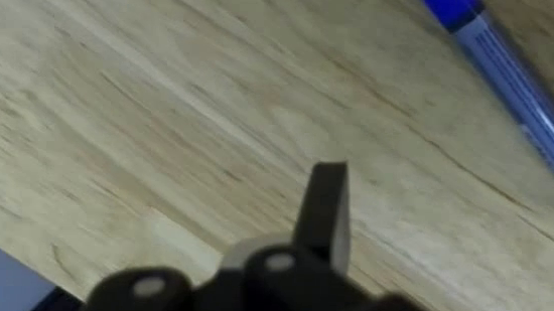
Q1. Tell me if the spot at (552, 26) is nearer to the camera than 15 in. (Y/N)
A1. Y

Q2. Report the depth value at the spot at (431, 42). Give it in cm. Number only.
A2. 28.9

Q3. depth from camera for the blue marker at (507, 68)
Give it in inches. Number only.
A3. 10.5

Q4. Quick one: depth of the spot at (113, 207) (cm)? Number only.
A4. 36.9

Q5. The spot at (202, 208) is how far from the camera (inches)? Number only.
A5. 13.9

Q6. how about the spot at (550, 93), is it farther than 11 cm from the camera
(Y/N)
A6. Y

